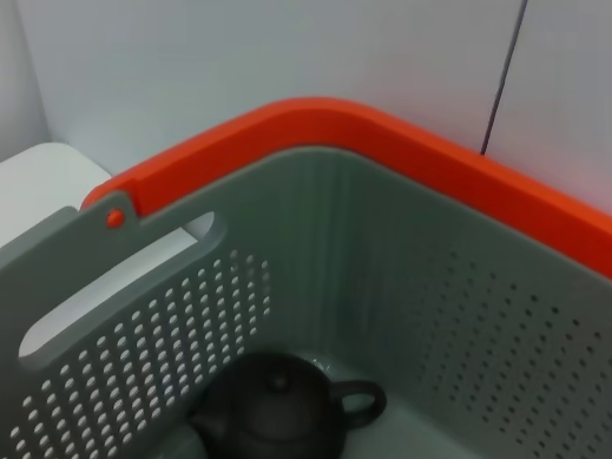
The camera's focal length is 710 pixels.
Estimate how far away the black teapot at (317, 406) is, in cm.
41.2
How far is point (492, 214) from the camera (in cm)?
31.9
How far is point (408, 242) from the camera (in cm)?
36.1
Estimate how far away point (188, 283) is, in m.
0.360
